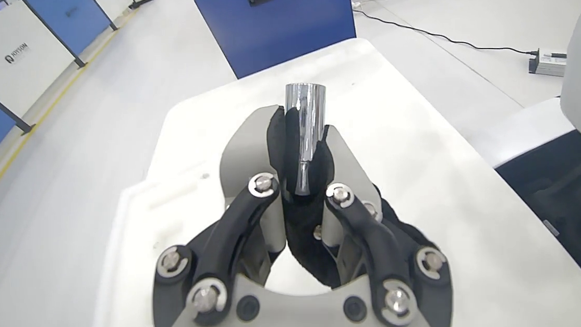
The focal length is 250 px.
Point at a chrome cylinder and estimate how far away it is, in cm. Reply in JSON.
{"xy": [302, 124], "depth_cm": 11.7}
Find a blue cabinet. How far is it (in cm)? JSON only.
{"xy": [278, 9], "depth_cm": 68.3}
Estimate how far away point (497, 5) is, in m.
1.711
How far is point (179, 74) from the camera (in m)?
2.296
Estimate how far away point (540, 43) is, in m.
1.351
